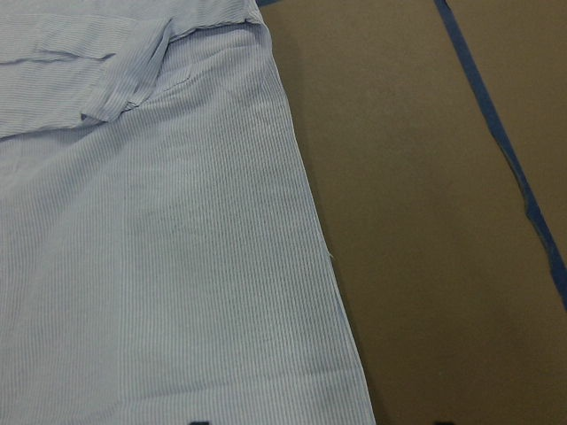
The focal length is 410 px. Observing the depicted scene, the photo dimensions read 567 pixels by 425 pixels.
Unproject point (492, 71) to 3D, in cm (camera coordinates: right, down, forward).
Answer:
(15.7, -10.6, 30.9)

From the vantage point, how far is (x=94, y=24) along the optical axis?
0.414m

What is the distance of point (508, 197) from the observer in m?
0.275

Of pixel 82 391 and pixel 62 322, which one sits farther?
pixel 62 322

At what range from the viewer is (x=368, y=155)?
0.306 metres

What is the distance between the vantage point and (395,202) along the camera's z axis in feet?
0.950

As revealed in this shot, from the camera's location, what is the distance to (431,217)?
0.281 m

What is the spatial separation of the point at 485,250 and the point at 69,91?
0.379 meters

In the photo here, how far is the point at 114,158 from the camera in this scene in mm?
349

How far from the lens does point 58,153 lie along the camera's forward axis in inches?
14.12

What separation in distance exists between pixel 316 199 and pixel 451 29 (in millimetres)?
179

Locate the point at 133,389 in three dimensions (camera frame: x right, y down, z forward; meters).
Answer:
(-0.102, 0.120, 0.276)

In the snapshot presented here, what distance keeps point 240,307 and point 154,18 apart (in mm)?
297

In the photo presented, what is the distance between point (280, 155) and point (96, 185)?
157mm

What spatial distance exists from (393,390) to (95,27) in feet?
1.391

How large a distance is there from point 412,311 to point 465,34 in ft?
0.733

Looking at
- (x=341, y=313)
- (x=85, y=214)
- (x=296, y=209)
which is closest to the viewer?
(x=341, y=313)

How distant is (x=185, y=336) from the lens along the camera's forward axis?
284 millimetres

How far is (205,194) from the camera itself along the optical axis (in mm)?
319

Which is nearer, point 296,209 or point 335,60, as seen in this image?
point 296,209

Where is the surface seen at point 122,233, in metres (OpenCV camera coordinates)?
(-0.126, 0.017, 0.320)

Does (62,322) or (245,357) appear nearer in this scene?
(245,357)

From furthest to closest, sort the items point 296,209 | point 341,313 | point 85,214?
point 85,214 > point 296,209 > point 341,313
